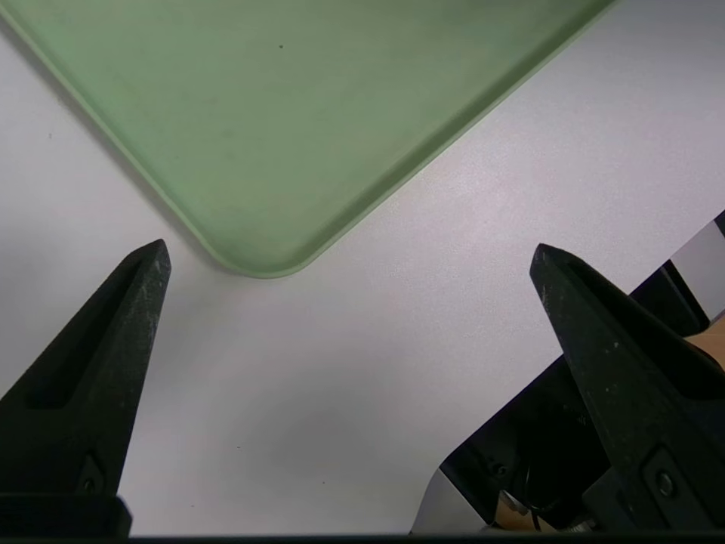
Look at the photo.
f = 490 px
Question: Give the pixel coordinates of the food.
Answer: No food in view, so I can't say.

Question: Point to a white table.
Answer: (322, 393)

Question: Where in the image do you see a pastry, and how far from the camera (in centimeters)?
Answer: I can't see the pastry here.

